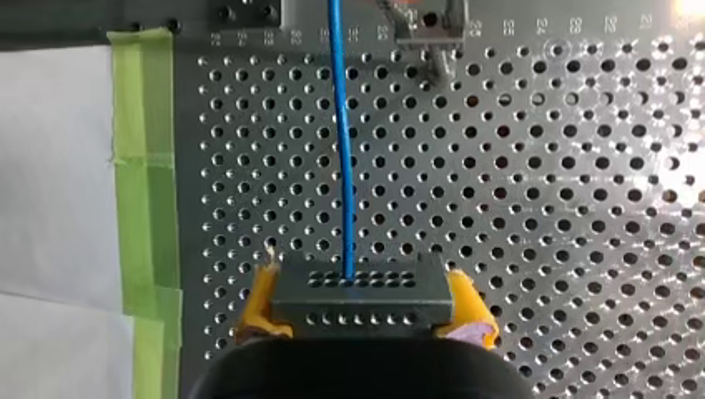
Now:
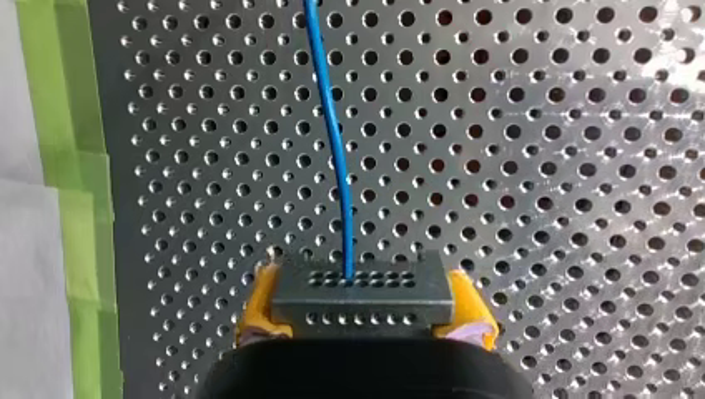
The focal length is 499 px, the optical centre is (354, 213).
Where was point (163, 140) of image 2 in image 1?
[230, 280]
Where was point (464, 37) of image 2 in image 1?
[485, 207]
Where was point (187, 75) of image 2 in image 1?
[254, 229]
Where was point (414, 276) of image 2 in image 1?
on the gripper
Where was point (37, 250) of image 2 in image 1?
[109, 370]
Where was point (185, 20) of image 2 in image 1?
[256, 187]
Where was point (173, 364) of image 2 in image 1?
out of view
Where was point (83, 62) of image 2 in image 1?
[168, 215]
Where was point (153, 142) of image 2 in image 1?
[222, 281]
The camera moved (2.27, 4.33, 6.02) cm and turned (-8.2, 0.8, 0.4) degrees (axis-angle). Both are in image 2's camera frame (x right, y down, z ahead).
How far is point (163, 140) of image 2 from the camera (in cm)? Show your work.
Match in image 1: (230, 280)
Lens distortion: small
Corrected for the turn = (230, 280) rotated by (8.2, -0.8, -0.4) degrees = (224, 209)
Parallax in y = 209 − 140 = 69 px
Pixels from centre = 209 − 213 = -4 px
Depth = (focal length × move down − pixels from centre × move ahead) / parallax = (499 × 4.33 − (-4) × 6.02) / 69 = (2160.67 − (-24.08)) / 69 = 2184.75 / 69 = 31.7 cm
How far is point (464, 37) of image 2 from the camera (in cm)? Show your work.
Match in image 1: (485, 207)
Lens distortion: small
Corrected for the turn = (485, 207) rotated by (8.2, -0.8, -0.4) degrees = (479, 134)
Parallax in y = 134 − 37 = 97 px
Pixels from centre = 134 − 213 = -79 px
Depth = (focal length × move down − pixels from centre × move ahead) / parallax = (499 × 4.33 − (-79) × 6.02) / 97 = (2160.67 − (-475.58)) / 97 = 2636.25 / 97 = 27.2 cm
